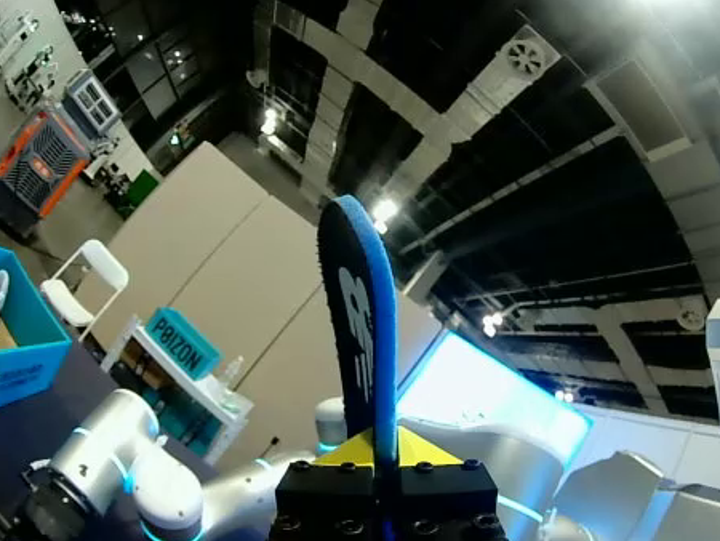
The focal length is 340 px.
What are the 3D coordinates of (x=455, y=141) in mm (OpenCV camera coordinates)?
(1586, -2243, 5367)

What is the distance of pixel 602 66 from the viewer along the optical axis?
2.929 meters

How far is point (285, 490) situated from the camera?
0.233 ft

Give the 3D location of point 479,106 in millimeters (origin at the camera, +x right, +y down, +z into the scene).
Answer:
(1792, -2609, 4624)

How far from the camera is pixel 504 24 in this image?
11.064ft

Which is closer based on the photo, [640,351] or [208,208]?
[208,208]

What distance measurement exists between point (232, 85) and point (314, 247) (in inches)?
302.32

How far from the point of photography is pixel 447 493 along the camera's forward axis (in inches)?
2.64

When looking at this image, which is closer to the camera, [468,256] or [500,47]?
[500,47]

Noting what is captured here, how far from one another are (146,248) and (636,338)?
857.6 centimetres

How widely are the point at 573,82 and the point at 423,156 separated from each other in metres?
3.135

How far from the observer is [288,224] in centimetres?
233.4

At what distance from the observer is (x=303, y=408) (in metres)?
1.934

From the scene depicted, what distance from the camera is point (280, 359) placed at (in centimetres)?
201.6

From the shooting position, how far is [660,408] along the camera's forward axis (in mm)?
5743

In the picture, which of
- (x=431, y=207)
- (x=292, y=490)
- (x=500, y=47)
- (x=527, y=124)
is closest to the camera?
(x=292, y=490)

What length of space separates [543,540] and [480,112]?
5507 millimetres

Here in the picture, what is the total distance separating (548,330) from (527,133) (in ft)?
16.456

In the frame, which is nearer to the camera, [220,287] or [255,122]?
[220,287]

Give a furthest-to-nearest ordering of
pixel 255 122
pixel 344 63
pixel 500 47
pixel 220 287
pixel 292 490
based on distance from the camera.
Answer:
pixel 255 122 > pixel 344 63 > pixel 500 47 > pixel 220 287 > pixel 292 490

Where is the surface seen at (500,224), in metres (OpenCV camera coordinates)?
(2.748, -0.943, 6.268)

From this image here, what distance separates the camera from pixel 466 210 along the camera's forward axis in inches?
257.54

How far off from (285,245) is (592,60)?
436.0 centimetres
